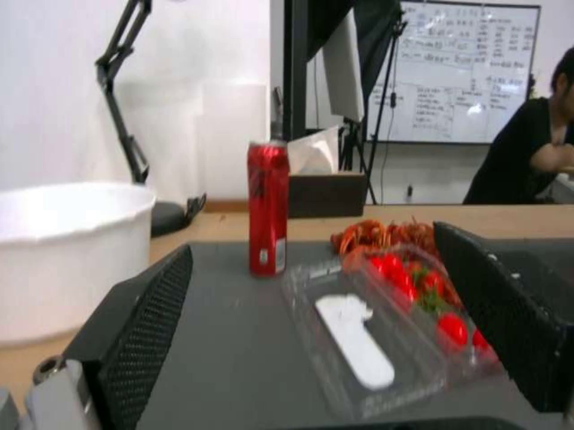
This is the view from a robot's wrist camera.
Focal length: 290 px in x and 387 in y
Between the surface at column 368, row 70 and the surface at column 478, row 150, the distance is 2.2 m.
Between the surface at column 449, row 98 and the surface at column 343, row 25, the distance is 1.7 m.
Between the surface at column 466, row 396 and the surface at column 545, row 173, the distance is 1.7 m.
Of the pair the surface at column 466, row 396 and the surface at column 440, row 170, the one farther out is the surface at column 440, row 170.
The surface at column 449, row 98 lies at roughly 2.5 m from the camera.
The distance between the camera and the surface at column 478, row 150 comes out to 2.8 m.
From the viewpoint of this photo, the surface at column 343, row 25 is 1.2 m away.
